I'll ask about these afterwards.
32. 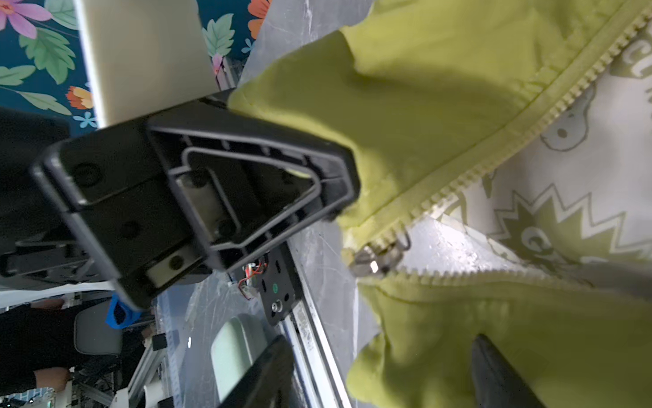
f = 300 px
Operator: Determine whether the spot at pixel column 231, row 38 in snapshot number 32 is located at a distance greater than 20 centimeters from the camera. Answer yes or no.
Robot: Yes.
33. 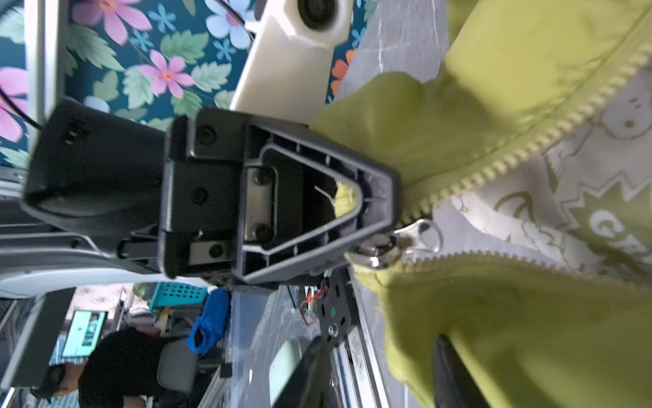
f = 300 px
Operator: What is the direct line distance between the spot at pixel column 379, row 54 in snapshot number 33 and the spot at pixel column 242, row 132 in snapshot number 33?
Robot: 32.7 centimeters.
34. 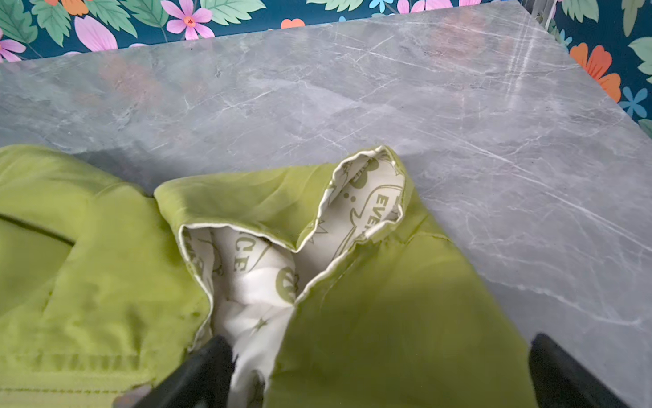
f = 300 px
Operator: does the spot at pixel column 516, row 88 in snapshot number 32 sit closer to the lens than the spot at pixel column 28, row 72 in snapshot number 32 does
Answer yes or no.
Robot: Yes.
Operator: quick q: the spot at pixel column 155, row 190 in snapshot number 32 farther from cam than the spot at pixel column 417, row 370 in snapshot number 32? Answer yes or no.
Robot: Yes.
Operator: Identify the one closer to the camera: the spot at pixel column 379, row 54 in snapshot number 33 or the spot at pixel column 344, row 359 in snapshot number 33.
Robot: The spot at pixel column 344, row 359 in snapshot number 33.
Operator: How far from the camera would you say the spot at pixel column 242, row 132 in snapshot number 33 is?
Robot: 14.0 centimeters.
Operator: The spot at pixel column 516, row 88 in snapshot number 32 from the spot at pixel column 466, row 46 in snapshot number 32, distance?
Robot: 2.6 centimeters.
